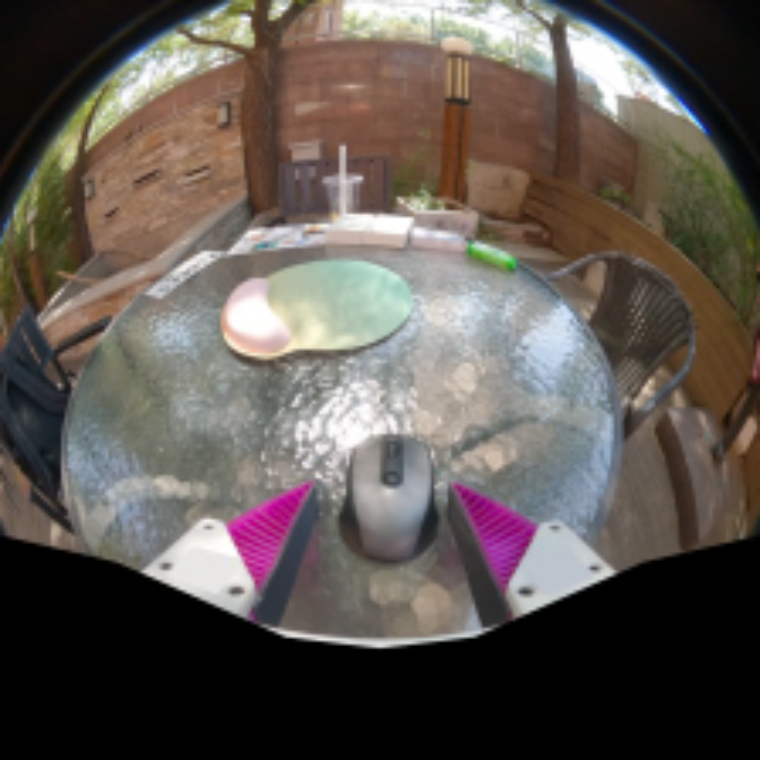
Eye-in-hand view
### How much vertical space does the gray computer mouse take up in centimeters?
3.6 centimeters

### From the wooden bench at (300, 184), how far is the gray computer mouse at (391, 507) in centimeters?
132.6 centimeters

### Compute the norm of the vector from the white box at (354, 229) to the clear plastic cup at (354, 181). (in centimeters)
15.3 centimeters

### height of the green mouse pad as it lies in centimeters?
2.3 centimeters

